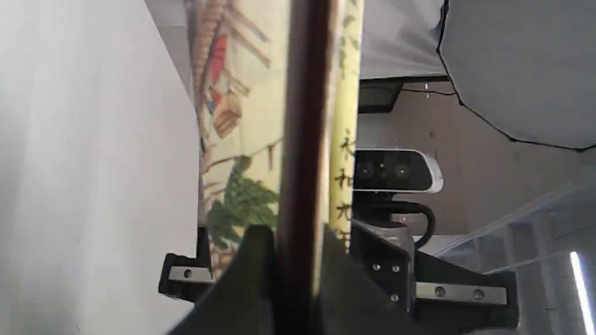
Calculate the distance from the point at [419, 38] to the point at [551, 57].
A. 28.2 centimeters
B. 8.5 centimeters
C. 15.5 centimeters
D. 51.3 centimeters
D. 51.3 centimeters
Can you tell me whether the point at [118, 83] or the point at [419, 38] is closer to the camera?
A. the point at [419, 38]
B. the point at [118, 83]
B. the point at [118, 83]
What's the distance from my viewpoint to the point at [454, 317]?
A. 57.4 centimeters
B. 26.5 centimeters
C. 12.3 centimeters
B. 26.5 centimeters
i need the depth for the point at [514, 188]
A. 45.7 centimeters
B. 436.0 centimeters
C. 205.5 centimeters
D. 96.9 centimeters
B. 436.0 centimeters
how far apart the point at [39, 232] and the point at [514, 188]
A. 1116.5 centimeters
B. 708.4 centimeters
C. 449.4 centimeters
D. 1759.9 centimeters
C. 449.4 centimeters
How far is the point at [39, 232] from me, looking through this camera?
A. 59.2 centimeters
B. 28.7 centimeters
C. 122.3 centimeters
D. 252.5 centimeters
B. 28.7 centimeters
Depth estimate for the point at [368, 328], please.
A. 7.6 centimeters
B. 15.2 centimeters
A. 7.6 centimeters
In this picture, how far from the camera is the point at [551, 57]?
A. 203.9 centimeters
B. 114.4 centimeters
C. 64.2 centimeters
A. 203.9 centimeters
